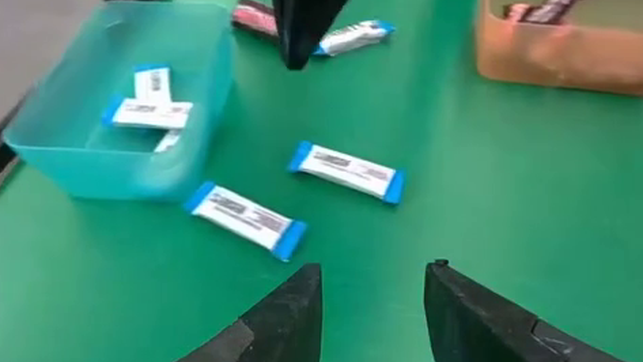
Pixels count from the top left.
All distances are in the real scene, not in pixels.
> how far away is the point at (617, 291) from the point at (303, 330)
305 millimeters
> please estimate depth for the teal bucket near (118, 105)
398 millimeters
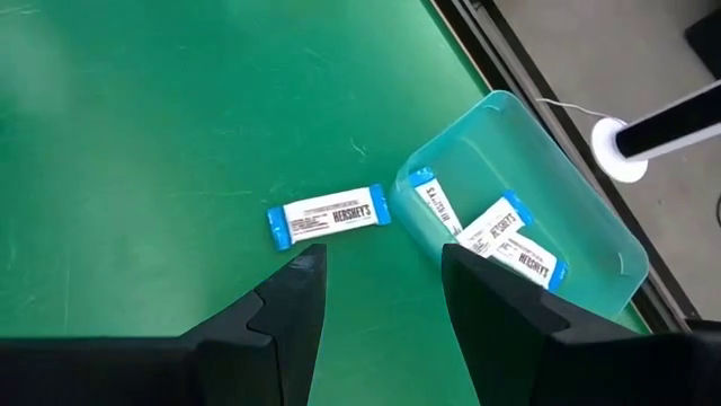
> how far away is the white-and-blue packet near (329, 215) from the point at (436, 113)
150 millimeters
> please estimate depth for the teal bucket near (530, 203)
338 millimeters
